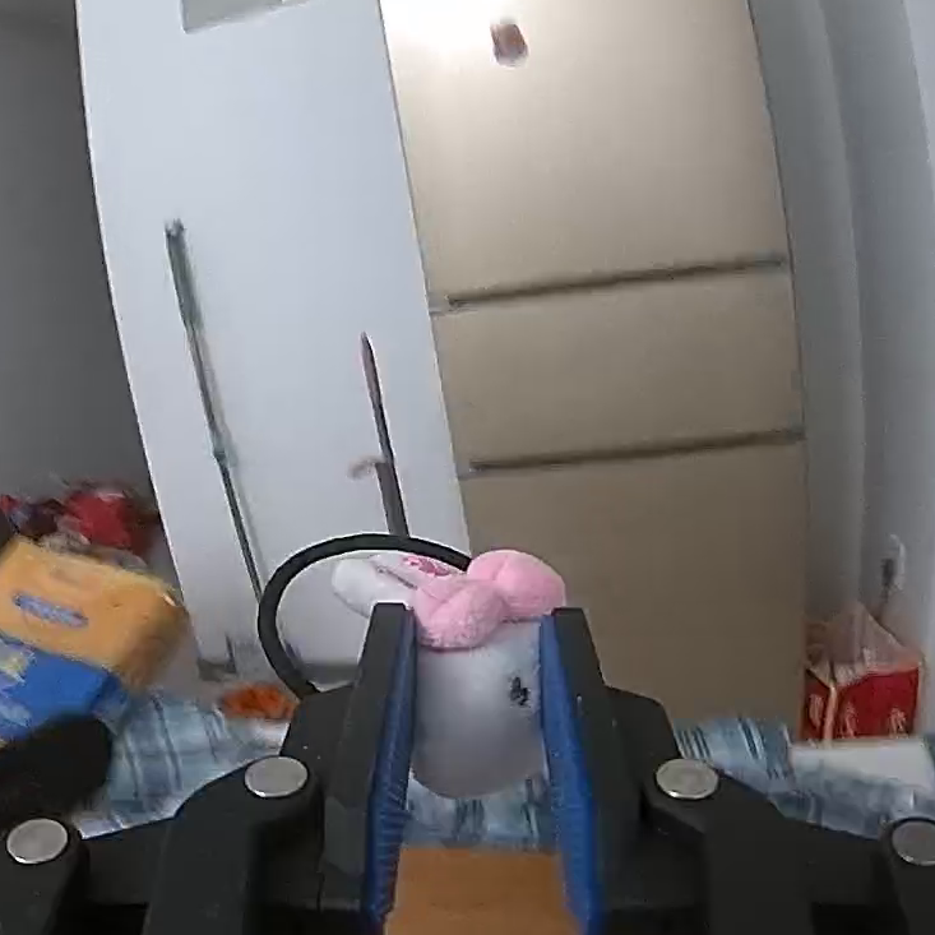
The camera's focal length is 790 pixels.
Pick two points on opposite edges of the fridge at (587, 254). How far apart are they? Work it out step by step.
True size ≈ 51.4 cm
Edges: (426, 281), (783, 222)
Size in pixels = √((783 − 426)² + (281 − 222)²) = 362 px
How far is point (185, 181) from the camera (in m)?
1.676
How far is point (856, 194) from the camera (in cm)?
137.7
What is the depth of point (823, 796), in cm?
34.0
